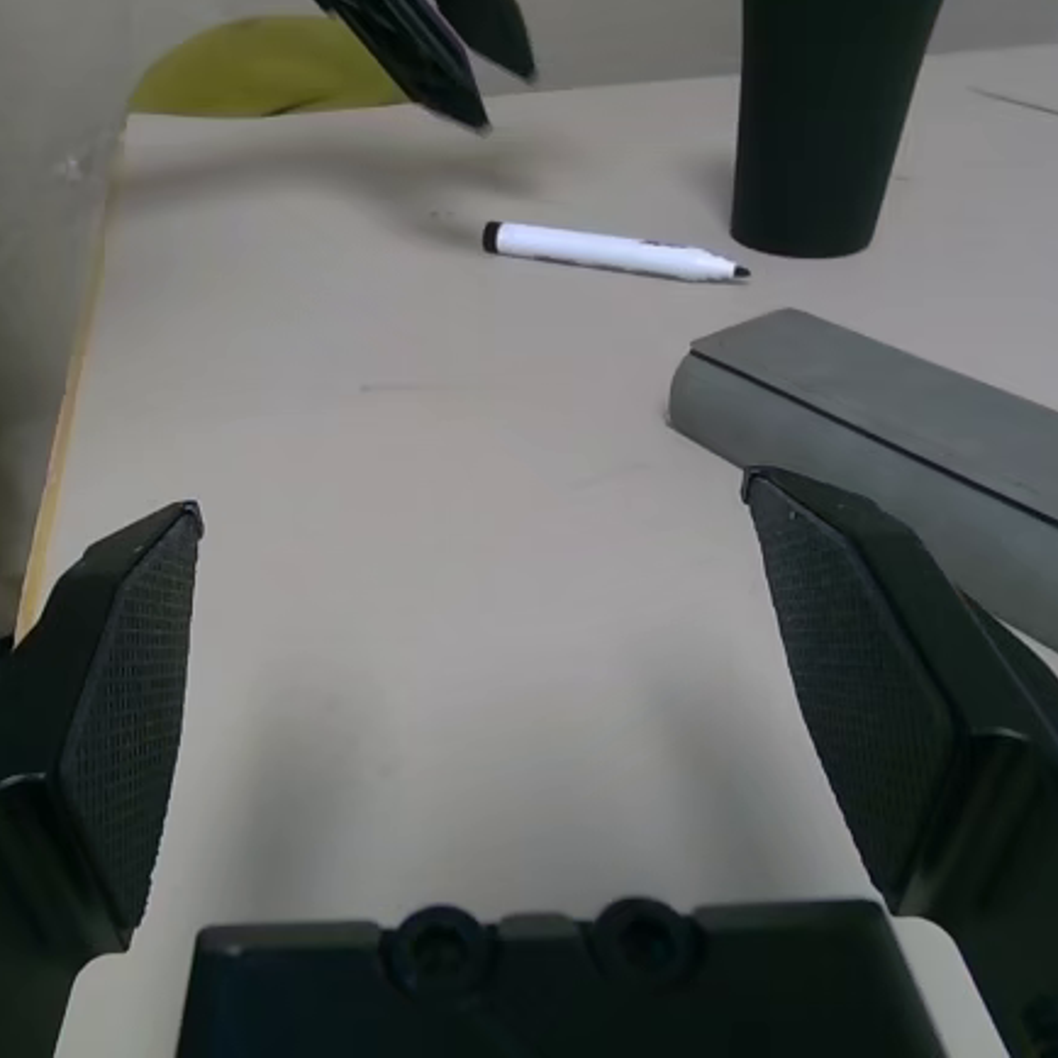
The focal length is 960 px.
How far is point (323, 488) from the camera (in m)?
0.266
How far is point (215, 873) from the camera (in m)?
0.164
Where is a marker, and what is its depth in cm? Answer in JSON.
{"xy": [686, 264], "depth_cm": 39.2}
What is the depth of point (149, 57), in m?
0.890
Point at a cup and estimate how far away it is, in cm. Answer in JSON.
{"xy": [837, 8], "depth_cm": 33.5}
